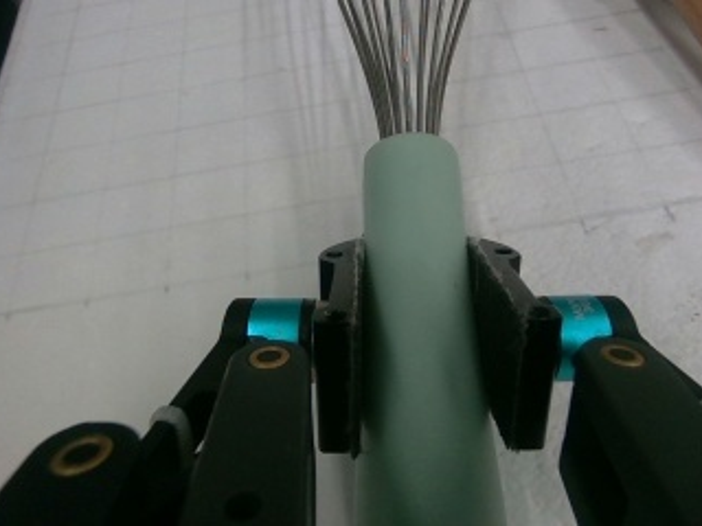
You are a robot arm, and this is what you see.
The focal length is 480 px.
I'm trying to figure out if the surface at (510,345) or the surface at (242,73) is closer to the camera. Which? Answer in a sentence. The surface at (510,345) is nearer.
How far is the surface at (126,233) from where the picture was taken? A rough figure will do. Tell me briefly. Around 15cm.
How far from the surface at (126,233) is the surface at (450,292)? A rough figure will do. Tell me briefly. ~11cm
For this image, determine the depth of the surface at (494,463). A rough figure will do. Tell me briefly. About 8cm.
please estimate depth for the surface at (433,454)
A rough figure will do. Tell me briefly. Roughly 7cm.
